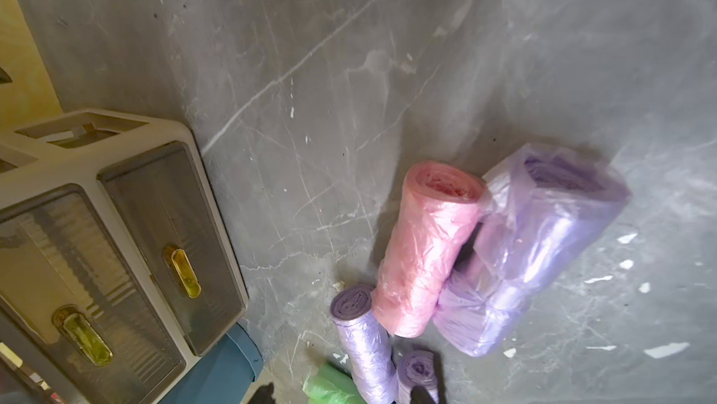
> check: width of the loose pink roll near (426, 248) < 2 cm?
No.
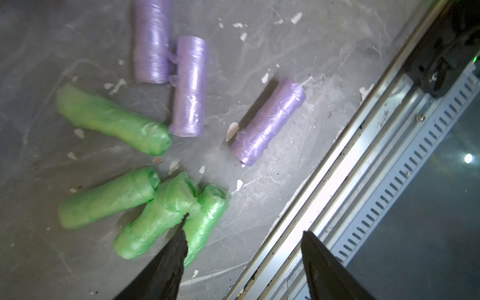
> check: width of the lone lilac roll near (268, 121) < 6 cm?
Yes.
